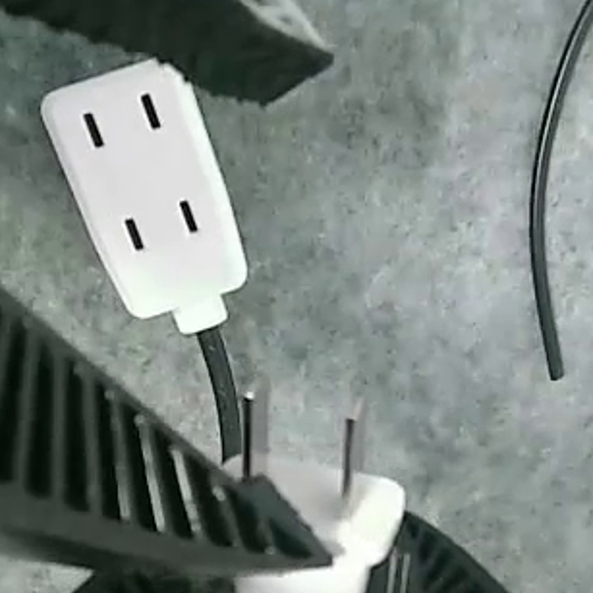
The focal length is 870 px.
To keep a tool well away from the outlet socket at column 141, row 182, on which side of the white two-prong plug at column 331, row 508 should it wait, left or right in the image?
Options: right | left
right
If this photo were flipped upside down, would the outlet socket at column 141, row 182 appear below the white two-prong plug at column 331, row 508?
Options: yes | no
yes
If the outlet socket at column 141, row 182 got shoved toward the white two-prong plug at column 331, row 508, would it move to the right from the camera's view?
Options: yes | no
yes
